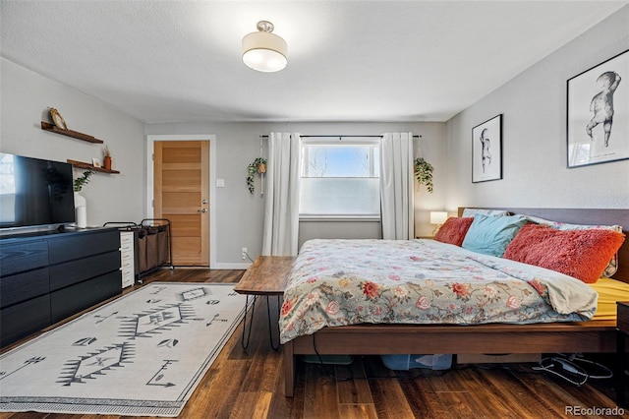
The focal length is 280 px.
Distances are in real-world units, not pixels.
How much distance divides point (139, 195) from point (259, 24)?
11.5 feet

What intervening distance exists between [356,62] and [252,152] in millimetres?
2348

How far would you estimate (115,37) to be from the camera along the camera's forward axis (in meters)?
2.17

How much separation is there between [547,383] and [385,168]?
3.06 metres

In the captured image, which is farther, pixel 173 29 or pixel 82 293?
pixel 82 293

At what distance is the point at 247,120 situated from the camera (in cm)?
429

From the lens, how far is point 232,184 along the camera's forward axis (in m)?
4.41

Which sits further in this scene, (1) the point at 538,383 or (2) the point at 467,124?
(2) the point at 467,124

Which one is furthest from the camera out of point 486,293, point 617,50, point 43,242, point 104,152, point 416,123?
point 416,123

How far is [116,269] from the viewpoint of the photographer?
10.4 feet

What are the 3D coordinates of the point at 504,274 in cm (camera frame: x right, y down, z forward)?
(117, 40, 170)

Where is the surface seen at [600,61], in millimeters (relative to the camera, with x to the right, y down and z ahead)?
(1999, -1036, 1936)

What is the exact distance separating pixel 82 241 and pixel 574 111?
175 inches

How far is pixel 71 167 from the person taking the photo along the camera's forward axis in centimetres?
286

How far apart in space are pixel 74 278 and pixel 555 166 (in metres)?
4.41

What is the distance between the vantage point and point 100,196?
3.59 m

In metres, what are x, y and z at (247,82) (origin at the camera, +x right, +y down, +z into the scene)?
(-0.72, -1.36, 2.95)

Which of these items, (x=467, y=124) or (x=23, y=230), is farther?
(x=467, y=124)

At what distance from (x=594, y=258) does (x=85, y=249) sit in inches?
161

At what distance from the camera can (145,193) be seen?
4.45 metres

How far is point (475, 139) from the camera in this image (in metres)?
3.48

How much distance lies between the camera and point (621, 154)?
5.83 ft

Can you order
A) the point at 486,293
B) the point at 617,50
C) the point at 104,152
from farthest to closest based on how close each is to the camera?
the point at 104,152, the point at 617,50, the point at 486,293
